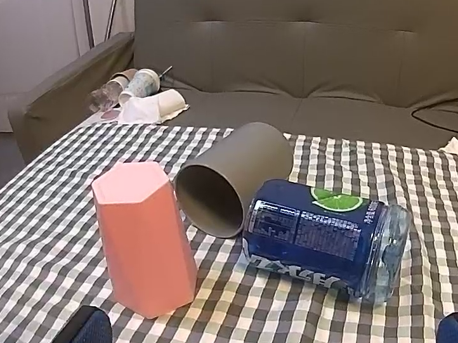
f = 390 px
Question: The pink hexagonal cup at pixel column 150, row 263 stays put; if you carried the lime label there, would you move it right or left across the image?
Answer: left

Question: Horizontally in the photo, is the path from the pink hexagonal cup at pixel column 150, row 263 to the blue bottle to the right or to the left?
Answer: right

Question: To move the grey cup at pixel column 221, row 208 onto the spot where the pink hexagonal cup at pixel column 150, row 263 is, which way and how far in camera left/right, up/down and forward/back? Measure in mm.
Answer: 29 mm left, 32 mm down and 123 mm back

Question: In image coordinates, must the lime label move up or down to reach the pink hexagonal cup at pixel column 150, row 263?
Answer: down

Question: Does the blue bottle measure wider than 100 mm? Answer yes or no.
Answer: no

